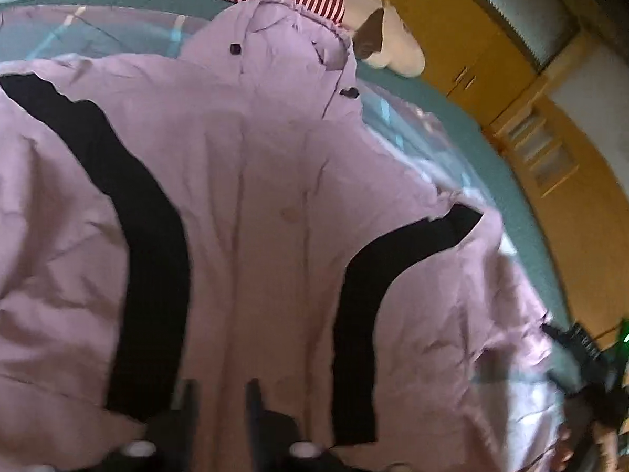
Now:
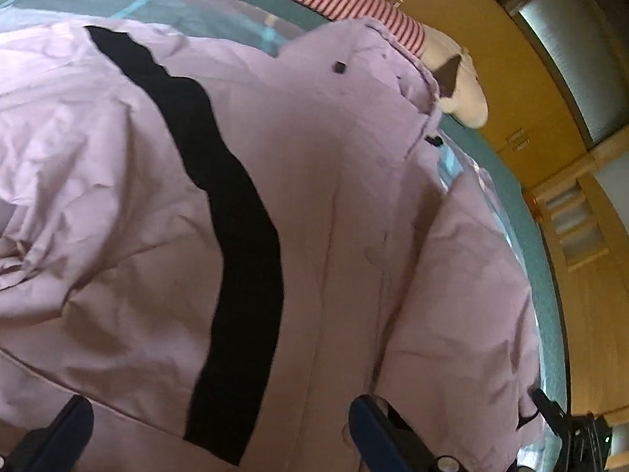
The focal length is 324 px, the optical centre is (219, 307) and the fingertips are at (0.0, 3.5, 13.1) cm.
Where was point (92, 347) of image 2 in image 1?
[19, 343]
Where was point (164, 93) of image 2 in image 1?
[63, 120]
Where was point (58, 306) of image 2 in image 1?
out of view
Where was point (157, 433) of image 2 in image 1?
[78, 405]
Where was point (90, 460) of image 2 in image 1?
[17, 432]
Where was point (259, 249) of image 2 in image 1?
[163, 233]
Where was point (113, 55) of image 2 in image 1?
[19, 98]
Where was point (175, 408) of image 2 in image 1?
[94, 382]
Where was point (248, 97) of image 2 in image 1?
[144, 102]
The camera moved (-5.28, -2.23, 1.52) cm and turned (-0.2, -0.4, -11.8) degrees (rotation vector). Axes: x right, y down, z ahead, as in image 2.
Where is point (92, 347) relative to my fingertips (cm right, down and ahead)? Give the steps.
In image 1: (19, 343)
Lens distortion: too large to triangulate
Depth by eye: about 13.7 cm
Right of the camera: about -5.7 cm
Down from the camera: about 1.8 cm
Offset = (right, down, depth) - fingertips = (-5.7, 1.8, 13.7) - (0.0, 3.5, 13.1) = (-5.7, -1.7, 0.6) cm
Between the fingers? no
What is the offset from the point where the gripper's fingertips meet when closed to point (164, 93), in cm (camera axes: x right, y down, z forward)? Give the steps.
In image 1: (63, 120)
Lens distortion: too large to triangulate
Depth by eye: about 20.1 cm
Right of the camera: about -4.2 cm
Down from the camera: about -16.1 cm
Offset = (right, down, depth) - fingertips = (-4.2, -16.1, 20.1) - (0.0, 3.5, 13.1) = (-4.2, -19.6, 7.0) cm
Between the fingers? no
